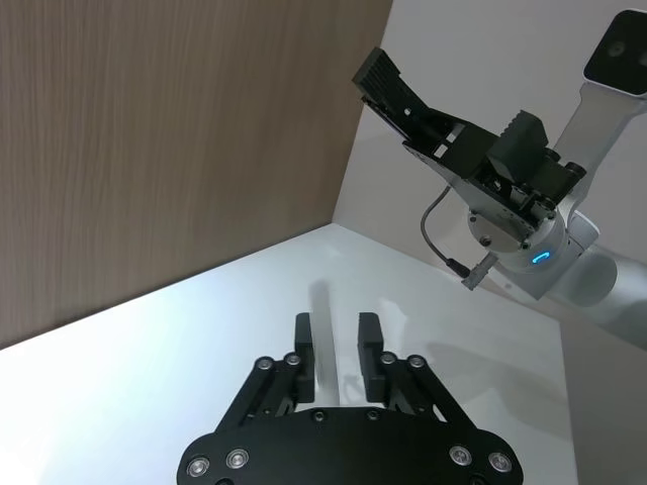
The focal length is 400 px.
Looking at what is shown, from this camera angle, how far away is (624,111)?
0.812 ft

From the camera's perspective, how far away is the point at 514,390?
0.511 metres

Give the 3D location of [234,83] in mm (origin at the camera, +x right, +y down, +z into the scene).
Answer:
(-106, -194, 478)

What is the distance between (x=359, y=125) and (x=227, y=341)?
560mm

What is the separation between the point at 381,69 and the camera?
18.3 centimetres

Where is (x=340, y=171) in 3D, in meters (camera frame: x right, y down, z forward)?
(0.038, -0.158, 0.856)

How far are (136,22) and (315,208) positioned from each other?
1.701 ft

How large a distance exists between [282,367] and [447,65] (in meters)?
0.727

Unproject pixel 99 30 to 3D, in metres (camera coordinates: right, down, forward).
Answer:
(-0.183, -0.175, 0.322)

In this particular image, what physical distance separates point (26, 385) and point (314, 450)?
33.1 cm

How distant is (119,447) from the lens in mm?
306

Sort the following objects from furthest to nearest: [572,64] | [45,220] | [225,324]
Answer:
[572,64]
[225,324]
[45,220]

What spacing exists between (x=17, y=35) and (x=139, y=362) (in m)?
0.288

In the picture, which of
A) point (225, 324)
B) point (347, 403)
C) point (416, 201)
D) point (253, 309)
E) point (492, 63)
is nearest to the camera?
point (347, 403)

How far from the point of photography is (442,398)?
0.150 meters

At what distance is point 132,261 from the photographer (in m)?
0.458

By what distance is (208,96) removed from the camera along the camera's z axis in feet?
1.481

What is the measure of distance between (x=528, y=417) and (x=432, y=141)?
0.403 m

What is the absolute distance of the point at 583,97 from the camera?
26.2 centimetres

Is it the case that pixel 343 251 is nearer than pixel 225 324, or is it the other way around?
pixel 225 324

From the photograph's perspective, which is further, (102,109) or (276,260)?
(276,260)

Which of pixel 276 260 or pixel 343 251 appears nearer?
pixel 276 260

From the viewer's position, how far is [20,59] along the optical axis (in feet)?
0.935
